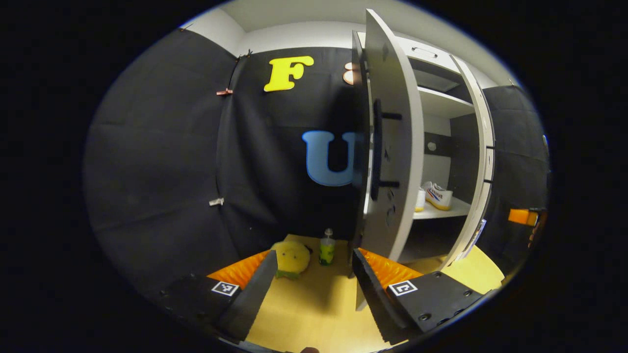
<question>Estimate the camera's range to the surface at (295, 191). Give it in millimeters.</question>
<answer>777 mm</answer>
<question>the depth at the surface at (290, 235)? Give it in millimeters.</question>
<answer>830 mm</answer>
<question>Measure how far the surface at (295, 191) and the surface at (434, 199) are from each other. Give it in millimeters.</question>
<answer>627 mm</answer>
